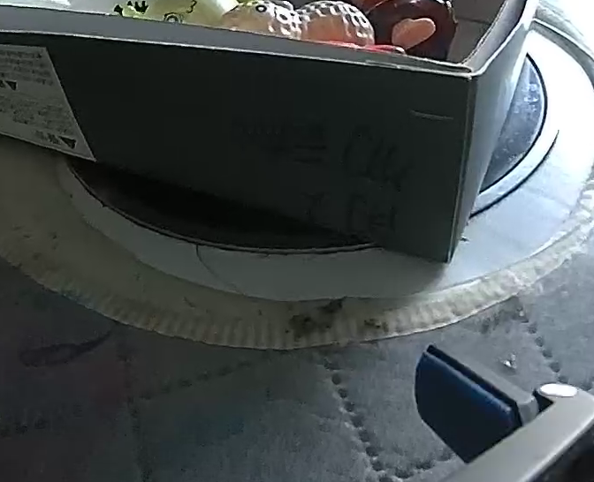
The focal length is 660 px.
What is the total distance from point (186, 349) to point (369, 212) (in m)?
0.07

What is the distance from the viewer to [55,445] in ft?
0.56

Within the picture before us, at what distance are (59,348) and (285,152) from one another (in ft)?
0.31

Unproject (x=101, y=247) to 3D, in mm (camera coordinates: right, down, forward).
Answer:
(-70, 3, 231)

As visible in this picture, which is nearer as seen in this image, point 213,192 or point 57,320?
point 57,320

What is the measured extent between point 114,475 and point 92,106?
134 mm

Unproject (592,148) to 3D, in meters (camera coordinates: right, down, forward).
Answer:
(0.126, -0.036, 0.256)

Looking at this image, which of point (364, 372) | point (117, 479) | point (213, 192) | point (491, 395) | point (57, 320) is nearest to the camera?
point (491, 395)

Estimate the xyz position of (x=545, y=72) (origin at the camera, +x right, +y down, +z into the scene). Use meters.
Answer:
(0.125, -0.080, 0.302)

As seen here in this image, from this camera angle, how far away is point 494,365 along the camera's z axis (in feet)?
0.60

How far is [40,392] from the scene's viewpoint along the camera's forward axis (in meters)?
0.18

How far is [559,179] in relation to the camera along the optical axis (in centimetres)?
24.3

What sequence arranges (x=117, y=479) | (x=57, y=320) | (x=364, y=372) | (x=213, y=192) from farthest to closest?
(x=213, y=192) > (x=57, y=320) > (x=364, y=372) > (x=117, y=479)

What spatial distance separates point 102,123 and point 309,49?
0.307ft

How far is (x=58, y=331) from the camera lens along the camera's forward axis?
200mm

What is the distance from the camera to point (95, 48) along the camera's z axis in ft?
0.67

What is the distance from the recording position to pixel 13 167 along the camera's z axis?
0.888 ft

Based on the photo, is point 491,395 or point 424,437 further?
point 424,437

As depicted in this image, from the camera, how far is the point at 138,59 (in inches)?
7.97

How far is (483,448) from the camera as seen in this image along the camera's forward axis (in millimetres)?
107

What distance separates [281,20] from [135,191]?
87 millimetres

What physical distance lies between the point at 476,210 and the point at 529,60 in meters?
0.12

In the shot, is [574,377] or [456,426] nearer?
[456,426]
